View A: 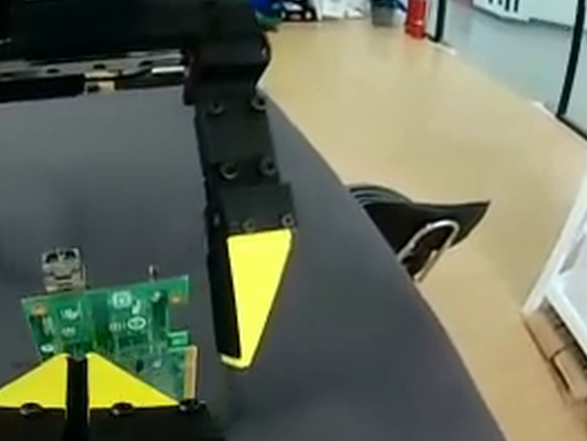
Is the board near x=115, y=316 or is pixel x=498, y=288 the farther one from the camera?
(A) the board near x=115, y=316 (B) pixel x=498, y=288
(B) pixel x=498, y=288
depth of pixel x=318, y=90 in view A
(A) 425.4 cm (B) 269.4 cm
(B) 269.4 cm
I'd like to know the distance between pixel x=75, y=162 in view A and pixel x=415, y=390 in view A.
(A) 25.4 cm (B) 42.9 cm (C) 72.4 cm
(B) 42.9 cm
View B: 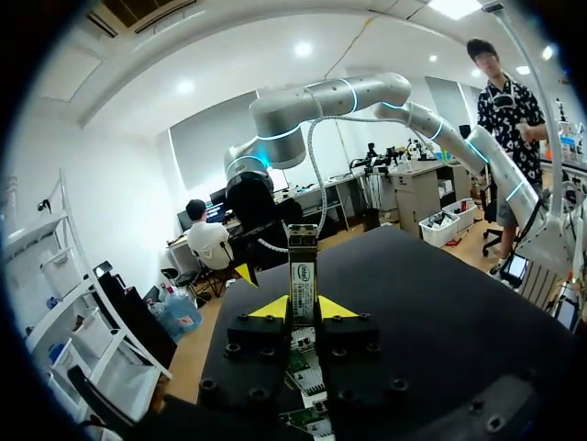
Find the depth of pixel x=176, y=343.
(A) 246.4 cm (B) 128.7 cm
(B) 128.7 cm
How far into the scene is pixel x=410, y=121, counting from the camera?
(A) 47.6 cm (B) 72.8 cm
(A) 47.6 cm
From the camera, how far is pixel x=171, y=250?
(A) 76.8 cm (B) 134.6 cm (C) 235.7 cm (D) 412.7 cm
(C) 235.7 cm
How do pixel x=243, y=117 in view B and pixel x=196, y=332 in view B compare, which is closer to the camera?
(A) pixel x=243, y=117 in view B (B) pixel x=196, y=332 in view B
(B) pixel x=196, y=332 in view B
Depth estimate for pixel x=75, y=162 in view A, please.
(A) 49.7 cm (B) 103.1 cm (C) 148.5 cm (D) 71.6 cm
(A) 49.7 cm
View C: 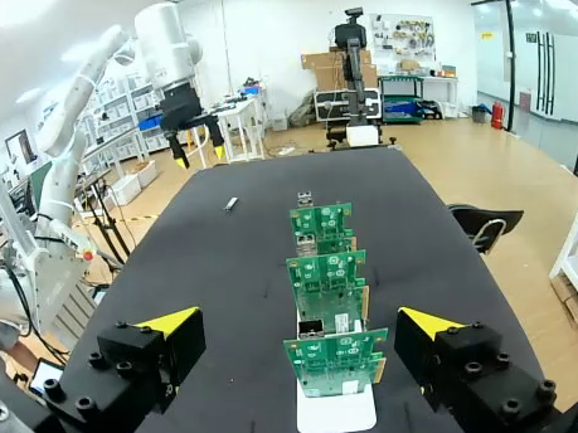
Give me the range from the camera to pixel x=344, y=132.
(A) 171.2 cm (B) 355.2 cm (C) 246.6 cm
(C) 246.6 cm
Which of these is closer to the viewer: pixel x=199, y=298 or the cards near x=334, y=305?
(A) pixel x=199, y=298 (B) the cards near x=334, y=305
(B) the cards near x=334, y=305
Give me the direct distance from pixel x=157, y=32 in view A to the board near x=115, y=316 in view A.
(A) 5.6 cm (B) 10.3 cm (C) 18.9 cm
(B) 10.3 cm
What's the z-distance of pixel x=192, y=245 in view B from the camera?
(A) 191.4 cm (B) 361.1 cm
(A) 191.4 cm
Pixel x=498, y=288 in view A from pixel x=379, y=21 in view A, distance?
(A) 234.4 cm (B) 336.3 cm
(B) 336.3 cm
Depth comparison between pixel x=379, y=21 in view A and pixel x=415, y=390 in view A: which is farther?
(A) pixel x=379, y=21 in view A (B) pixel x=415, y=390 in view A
(A) pixel x=379, y=21 in view A
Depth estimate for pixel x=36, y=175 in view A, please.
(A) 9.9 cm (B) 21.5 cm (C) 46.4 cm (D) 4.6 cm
(C) 46.4 cm
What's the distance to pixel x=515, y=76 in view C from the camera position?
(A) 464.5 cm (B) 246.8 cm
(B) 246.8 cm
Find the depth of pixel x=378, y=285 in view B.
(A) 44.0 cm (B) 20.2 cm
(A) 44.0 cm
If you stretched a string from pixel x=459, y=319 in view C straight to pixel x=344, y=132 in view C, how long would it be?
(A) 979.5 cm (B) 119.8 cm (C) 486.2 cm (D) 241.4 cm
(D) 241.4 cm
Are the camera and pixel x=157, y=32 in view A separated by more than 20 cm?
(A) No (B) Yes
(A) No
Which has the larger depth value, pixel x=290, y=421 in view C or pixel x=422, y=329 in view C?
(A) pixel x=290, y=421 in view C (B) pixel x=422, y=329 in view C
(A) pixel x=290, y=421 in view C
